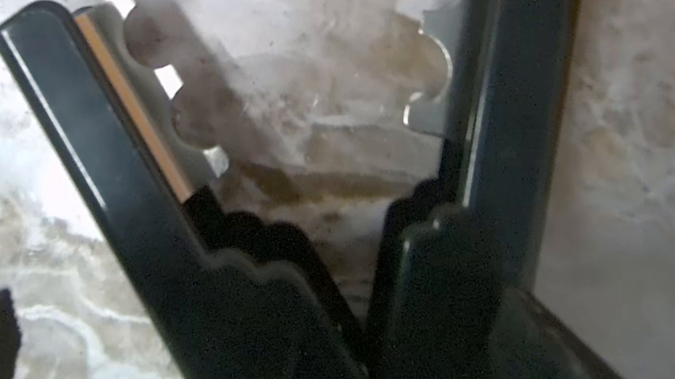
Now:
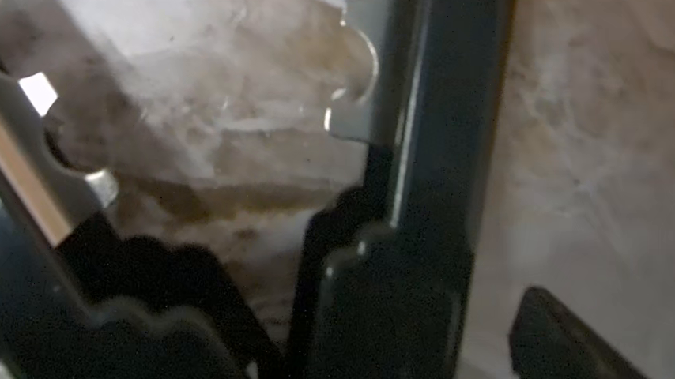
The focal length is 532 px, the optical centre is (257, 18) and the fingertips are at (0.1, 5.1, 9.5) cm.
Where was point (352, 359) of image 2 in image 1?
[427, 325]
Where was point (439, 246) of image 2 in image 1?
[507, 228]
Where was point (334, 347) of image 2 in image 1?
[411, 312]
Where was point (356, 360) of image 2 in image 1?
[431, 326]
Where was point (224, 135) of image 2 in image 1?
[314, 128]
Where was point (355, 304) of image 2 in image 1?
[430, 275]
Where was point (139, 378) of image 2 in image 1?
[246, 318]
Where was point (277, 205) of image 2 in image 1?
[359, 193]
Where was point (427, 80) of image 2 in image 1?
[495, 81]
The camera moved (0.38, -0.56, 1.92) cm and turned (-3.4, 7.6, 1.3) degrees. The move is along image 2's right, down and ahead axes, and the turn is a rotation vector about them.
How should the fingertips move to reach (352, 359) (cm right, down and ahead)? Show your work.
Match in image 1: (427, 325)
Lens distortion: small
Corrected for the turn = (427, 325) rotated by (3.4, -7.6, -1.3) degrees = (354, 272)
Shift in y = 272 - 359 = -87 px
Pixels from centre = 272 - 18 = 254 px
Depth = (focal length · move down - pixels from centre · move ahead) / shift = (532 · (-0.56) - 254 · 1.92) / (-87) = (-297.92 - 487.68) / (-87) = -785.6 / (-87) = 9.0 cm
Right of the camera ≈ 1.6 cm
Down from the camera ≈ 5.4 cm
Offset = (right, down, depth) - fingertips = (1.6, 5.4, 9.0) - (0.1, 5.1, 9.5) = (1.5, 0.3, -0.5) cm
Between the fingers? yes
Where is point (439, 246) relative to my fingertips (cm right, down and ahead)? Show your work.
Match in image 1: (507, 228)
Lens distortion: small
Corrected for the turn = (507, 228) rotated by (3.4, -7.6, -1.3) degrees = (425, 178)
Shift in y = 178 - 246 = -68 px
Pixels from centre = 178 - 18 = 160 px
Depth = (focal length · move down - pixels from centre · move ahead) / shift = (532 · (-0.56) - 160 · 1.92) / (-68) = (-297.92 - 307.2) / (-68) = -605.12 / (-68) = 8.9 cm
Right of the camera ≈ 3.0 cm
Down from the camera ≈ 3.6 cm
Offset = (right, down, depth) - fingertips = (3.0, 3.6, 8.9) - (0.1, 5.1, 9.5) = (2.9, -1.5, -0.6) cm
Between the fingers? maybe
